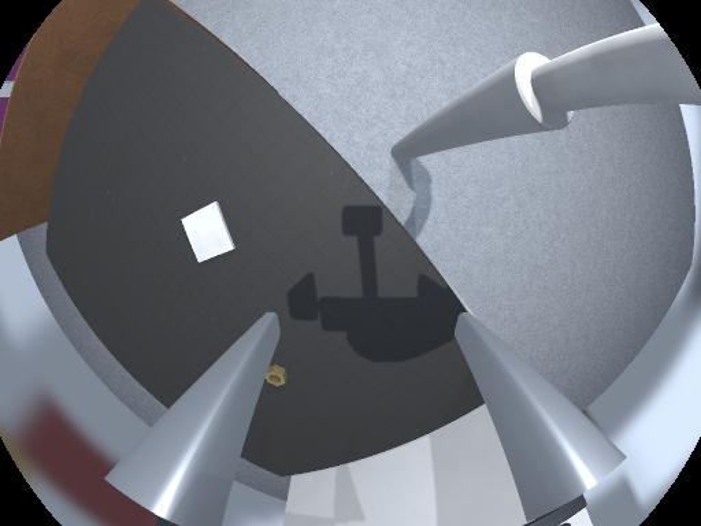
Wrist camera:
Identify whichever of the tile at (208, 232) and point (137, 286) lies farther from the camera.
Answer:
point (137, 286)
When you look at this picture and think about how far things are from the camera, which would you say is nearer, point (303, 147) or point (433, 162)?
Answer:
point (303, 147)
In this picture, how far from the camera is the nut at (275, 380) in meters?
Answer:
0.292
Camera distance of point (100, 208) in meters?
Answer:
0.220
